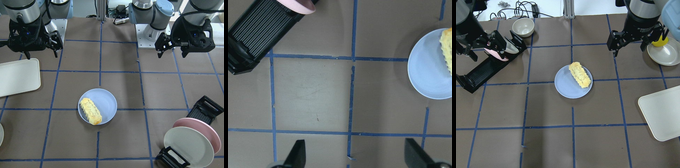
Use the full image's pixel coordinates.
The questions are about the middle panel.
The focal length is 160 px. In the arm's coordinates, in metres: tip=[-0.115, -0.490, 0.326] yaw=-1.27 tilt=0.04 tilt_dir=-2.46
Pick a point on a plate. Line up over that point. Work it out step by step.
Plate: at (429, 75)
Going straight down, the gripper lands at: (344, 87)
Offset right in the image ~ 0.253 m
Offset up in the image ~ 0.030 m
Image right, in the arm's axes = (cos(yaw), sin(yaw)) = (cos(-1.27), sin(-1.27)) = (0.296, -0.955)
Image up, in the arm's axes = (-sin(yaw), cos(yaw)) = (0.955, 0.296)
Move = offset right * image right + offset up * image up = 0.253 * (0.296, -0.955) + 0.030 * (0.955, 0.296) = (0.104, -0.233) m
Goal = tip + move = (-0.115, -0.490) + (0.104, -0.233) = (-0.011, -0.723) m
Length of the move = sqrt(0.104**2 + (-0.233)**2) = 0.255 m
Already lined up (within 0.02 m)? 0.255 >= 0.02, so no
